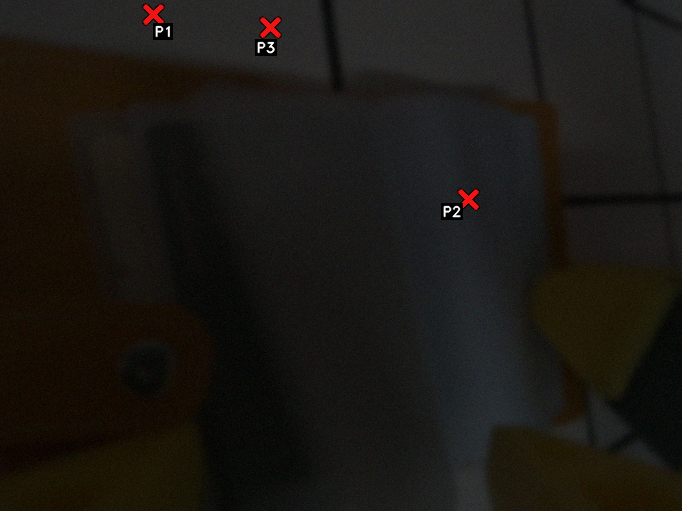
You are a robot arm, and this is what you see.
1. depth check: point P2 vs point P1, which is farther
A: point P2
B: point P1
A: point P2
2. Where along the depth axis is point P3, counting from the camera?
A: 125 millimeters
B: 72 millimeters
A: 125 millimeters
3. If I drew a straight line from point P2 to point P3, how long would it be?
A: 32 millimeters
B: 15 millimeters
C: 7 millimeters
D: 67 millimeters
D: 67 millimeters
